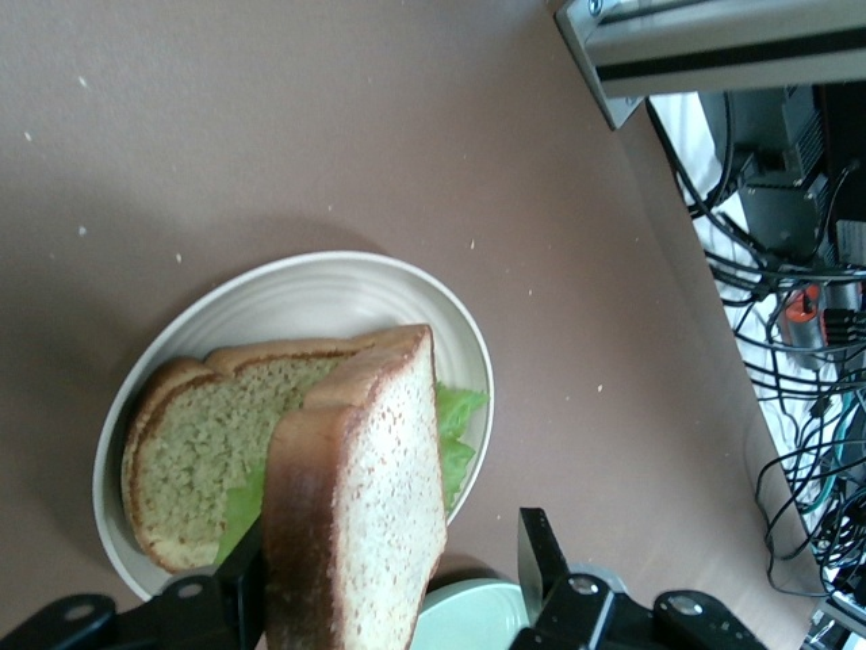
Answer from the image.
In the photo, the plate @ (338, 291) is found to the left of the gripper.
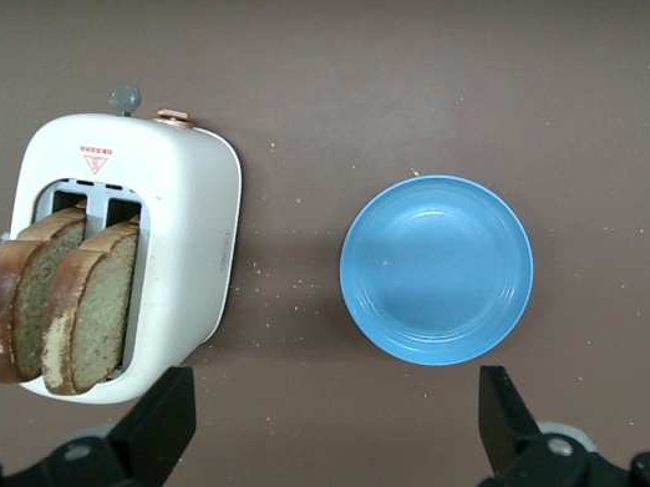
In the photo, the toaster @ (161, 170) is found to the left of the gripper.
